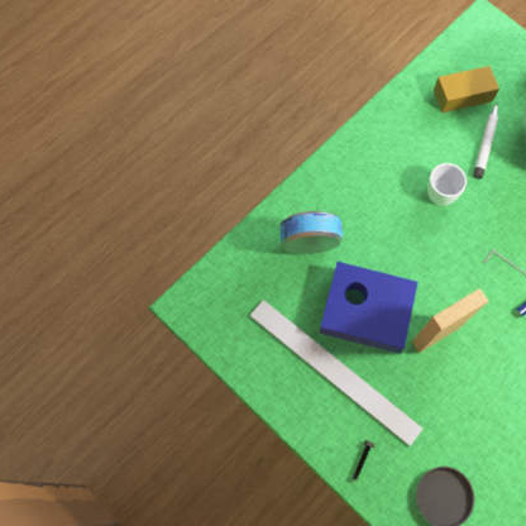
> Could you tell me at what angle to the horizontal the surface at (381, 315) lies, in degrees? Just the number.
0
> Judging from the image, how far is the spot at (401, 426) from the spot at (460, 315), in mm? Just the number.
191
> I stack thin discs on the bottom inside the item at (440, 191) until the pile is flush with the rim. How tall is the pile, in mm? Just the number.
44
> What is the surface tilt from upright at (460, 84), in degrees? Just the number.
90
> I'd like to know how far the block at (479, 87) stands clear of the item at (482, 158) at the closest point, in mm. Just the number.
7
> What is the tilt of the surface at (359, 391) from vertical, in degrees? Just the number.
90
